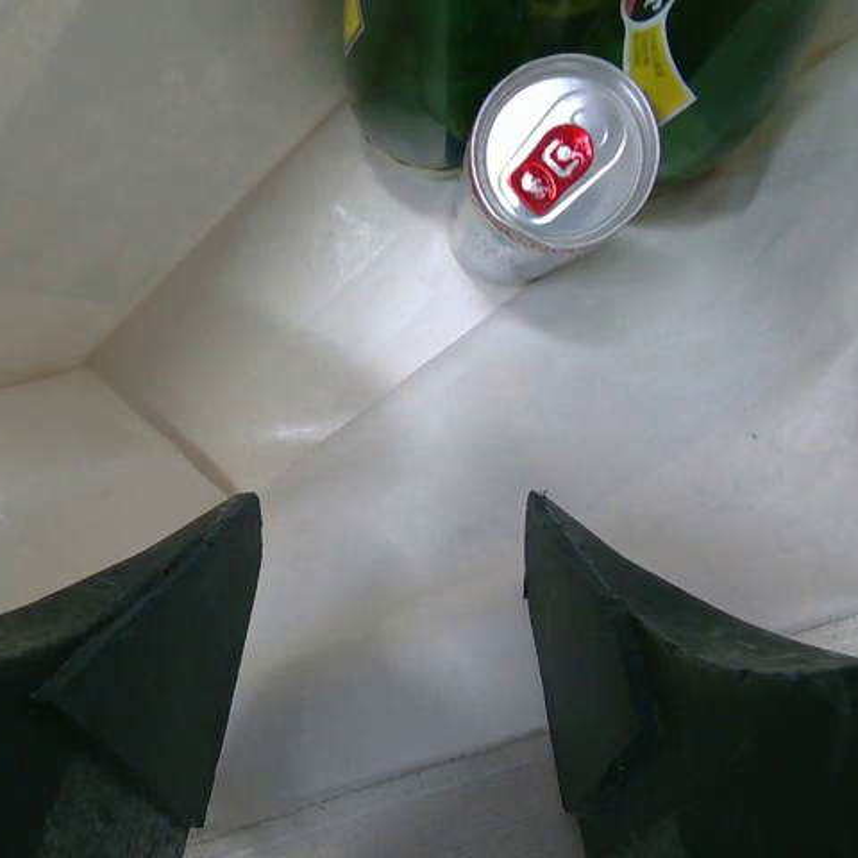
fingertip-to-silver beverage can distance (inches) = 4.3
